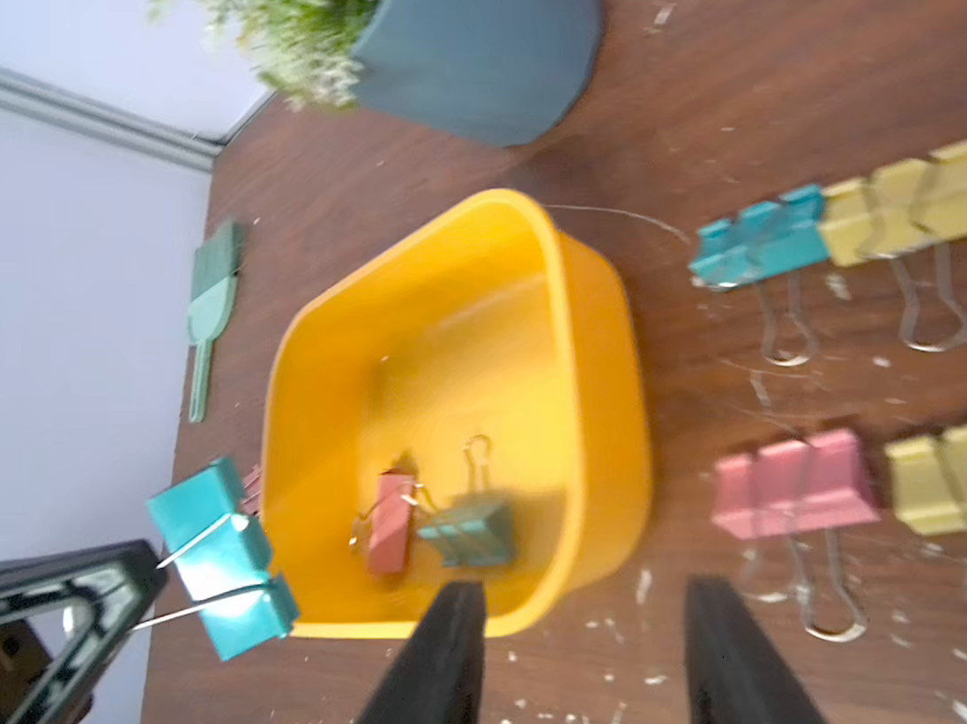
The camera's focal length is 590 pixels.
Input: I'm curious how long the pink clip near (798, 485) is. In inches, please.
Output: 2.0in
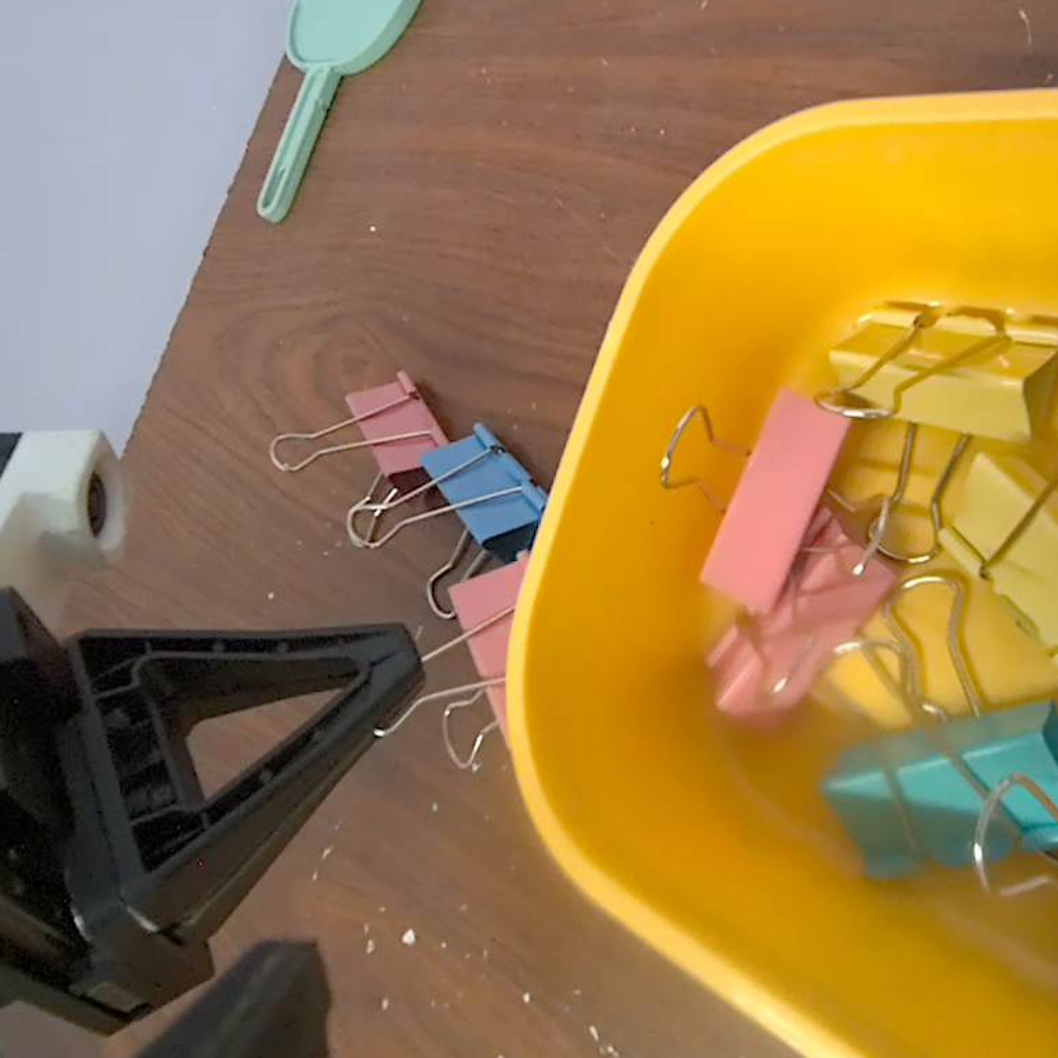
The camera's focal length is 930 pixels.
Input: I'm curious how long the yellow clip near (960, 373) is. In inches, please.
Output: 2.1in
